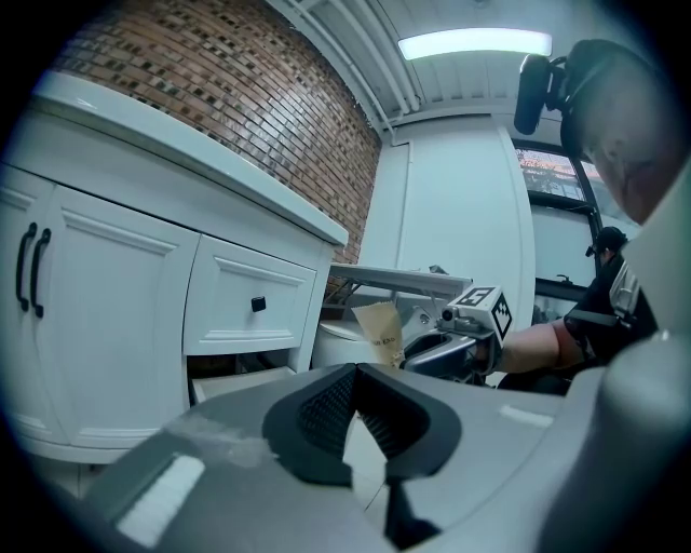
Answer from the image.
[request] Need the closer of the spot at pixel (430, 169) and the spot at pixel (286, 181) to the camera.
(A) the spot at pixel (286, 181) (B) the spot at pixel (430, 169)
[reply] (A)
[request] If I'm looking through this camera, how far away is the spot at pixel (229, 326)?
(A) 0.16 metres (B) 0.28 metres
[reply] (B)
[request] Between the spot at pixel (307, 235) and the spot at pixel (273, 273), how far is it?
(A) 0.20 metres (B) 0.13 metres
[reply] (B)
[request] How far is the spot at pixel (229, 326) to the spot at pixel (430, 169)?
(A) 0.46 metres (B) 1.10 metres (C) 1.72 metres (D) 0.71 metres
[reply] (C)
[request] Depth to the spot at pixel (307, 235), please.
(A) 0.09 metres (B) 0.41 metres (C) 0.19 metres
[reply] (B)
[request] Nearer to camera: the spot at pixel (402, 133), or the spot at pixel (459, 250)?
(A) the spot at pixel (459, 250) (B) the spot at pixel (402, 133)
[reply] (A)
[request] the depth at the spot at pixel (273, 273)?
(A) 0.67 metres (B) 0.18 metres (C) 0.34 metres
[reply] (C)
